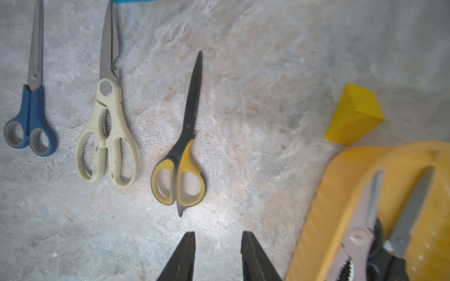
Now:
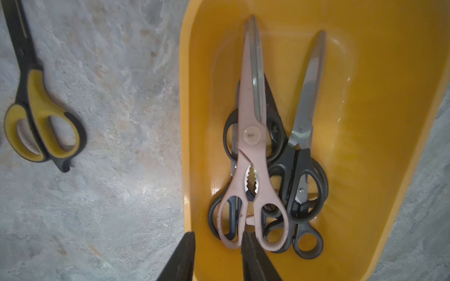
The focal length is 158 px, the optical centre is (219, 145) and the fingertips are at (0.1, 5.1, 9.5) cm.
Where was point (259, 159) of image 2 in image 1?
[360, 258]
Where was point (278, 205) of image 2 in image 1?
out of view
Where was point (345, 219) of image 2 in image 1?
out of view
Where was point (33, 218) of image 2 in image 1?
[132, 242]
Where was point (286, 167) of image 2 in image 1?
[379, 271]
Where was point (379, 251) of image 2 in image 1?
out of view
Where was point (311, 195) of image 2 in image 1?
out of view
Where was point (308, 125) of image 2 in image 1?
[406, 237]
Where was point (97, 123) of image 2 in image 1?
[218, 184]
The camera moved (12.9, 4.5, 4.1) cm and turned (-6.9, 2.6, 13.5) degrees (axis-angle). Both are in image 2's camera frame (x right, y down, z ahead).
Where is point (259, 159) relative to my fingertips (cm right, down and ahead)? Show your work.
Match in image 1: (360, 258)
Lens distortion: small
With the camera's turn undone = (360, 258) rotated by (6.9, -2.6, -13.5) degrees = (358, 197)
Shift in x = 358 - 259 = 99 px
Pixels from centre = 358 - 219 = 139 px
Depth = (focal length * move right - pixels from centre * move ahead) / shift = (158 * 12.9 - 139 * 4.1) / 99 = (2038.2 - 569.9) / 99 = 1468.3 / 99 = 14.8 cm
Right of the camera = (x - centre x) * depth / focal length = (259 - 219) * 14.8 / 158 = 3.7 cm
Down from the camera = (y - centre y) * depth / focal length = (159 - 145) * 14.8 / 158 = 1.3 cm
From the fingertips = (right, down, depth) - fingertips = (3.7, 1.3, 14.8) - (0.1, 5.1, 9.5) = (3.6, -3.8, 5.3) cm
Between the fingers? no
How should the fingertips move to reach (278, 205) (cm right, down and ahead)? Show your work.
Match in image 1: out of view, so can't triangulate
Estimated depth ≈ 15.7 cm
Right of the camera ≈ 5.9 cm
Down from the camera ≈ 5.6 cm
From the fingertips = (right, down, depth) - fingertips = (5.9, 5.6, 15.7) - (0.1, 5.1, 9.5) = (5.8, 0.5, 6.2) cm
Between the fingers? no
